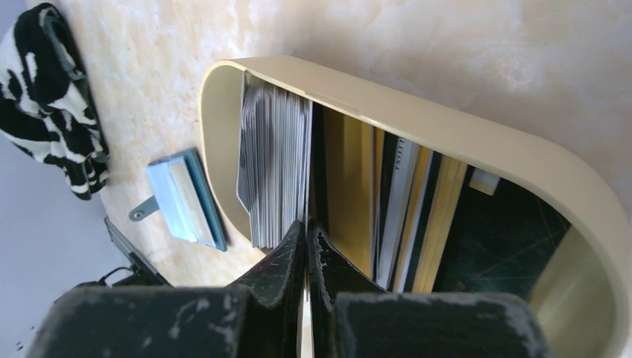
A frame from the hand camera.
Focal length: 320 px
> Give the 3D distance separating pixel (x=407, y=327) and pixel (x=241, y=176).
roughly 14.9 centimetres
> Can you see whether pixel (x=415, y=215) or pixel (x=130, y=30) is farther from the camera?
pixel (x=130, y=30)
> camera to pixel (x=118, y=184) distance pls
roughly 61.0 centimetres
